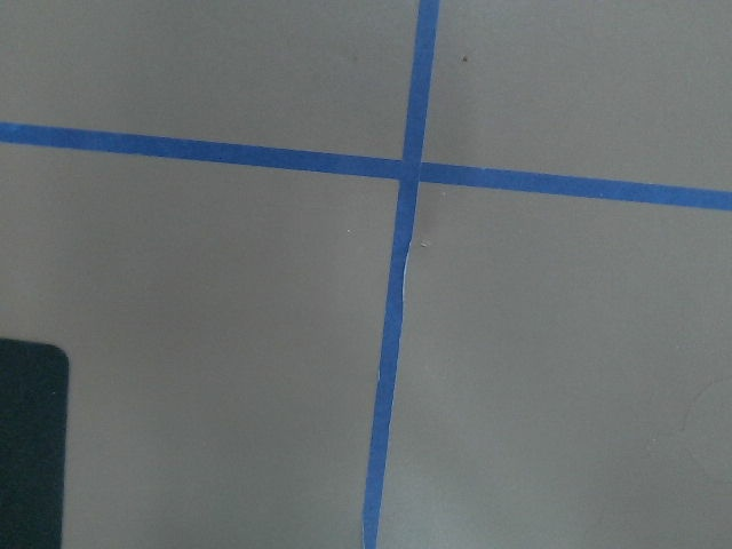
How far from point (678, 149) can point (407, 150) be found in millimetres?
142

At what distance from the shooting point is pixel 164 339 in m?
0.286

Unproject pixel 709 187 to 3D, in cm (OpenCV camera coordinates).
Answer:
(18.2, -4.5, 27.9)

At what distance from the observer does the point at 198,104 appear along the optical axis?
265 millimetres

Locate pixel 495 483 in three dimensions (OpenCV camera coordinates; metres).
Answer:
(0.075, 0.123, 0.307)

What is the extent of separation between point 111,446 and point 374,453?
14.9 cm

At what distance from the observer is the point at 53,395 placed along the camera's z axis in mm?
290

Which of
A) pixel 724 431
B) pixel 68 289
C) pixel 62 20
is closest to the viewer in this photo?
pixel 62 20

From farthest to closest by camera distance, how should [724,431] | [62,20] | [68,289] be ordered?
[724,431] > [68,289] > [62,20]

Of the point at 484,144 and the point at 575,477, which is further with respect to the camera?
the point at 575,477

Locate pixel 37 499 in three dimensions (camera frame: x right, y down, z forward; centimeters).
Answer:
(-18.9, 13.0, 30.1)

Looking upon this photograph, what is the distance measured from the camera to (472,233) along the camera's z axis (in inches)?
11.03

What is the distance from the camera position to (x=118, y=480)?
0.987 ft

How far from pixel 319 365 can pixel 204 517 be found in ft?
0.378

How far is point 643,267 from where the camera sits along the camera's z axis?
0.286 m

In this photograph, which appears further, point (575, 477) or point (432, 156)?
point (575, 477)

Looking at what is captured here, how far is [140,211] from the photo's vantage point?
274mm

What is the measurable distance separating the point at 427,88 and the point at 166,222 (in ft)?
0.494

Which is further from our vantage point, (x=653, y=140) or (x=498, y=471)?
(x=498, y=471)

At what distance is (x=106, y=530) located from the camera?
0.306 meters

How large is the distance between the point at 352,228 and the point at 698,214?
0.185m

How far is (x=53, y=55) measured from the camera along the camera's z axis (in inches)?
10.19

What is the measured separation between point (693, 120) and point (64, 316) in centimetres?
34.7
